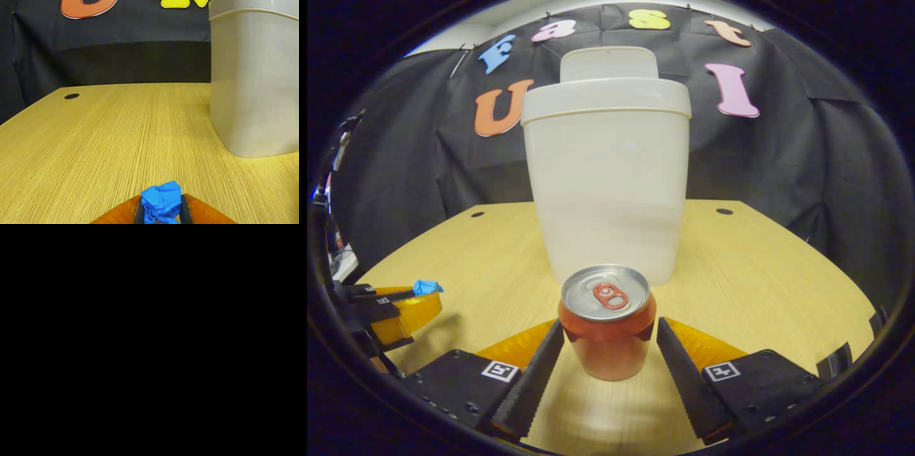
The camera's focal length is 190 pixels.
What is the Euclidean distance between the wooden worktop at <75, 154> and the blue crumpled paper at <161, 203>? Around 0.194 metres.
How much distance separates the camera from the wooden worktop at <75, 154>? That's 0.270 metres.
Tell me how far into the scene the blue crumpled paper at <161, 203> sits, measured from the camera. I'd say 0.124 metres.
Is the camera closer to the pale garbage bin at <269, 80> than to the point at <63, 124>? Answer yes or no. yes
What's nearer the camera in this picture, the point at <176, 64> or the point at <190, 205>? It looks like the point at <190, 205> is nearer.
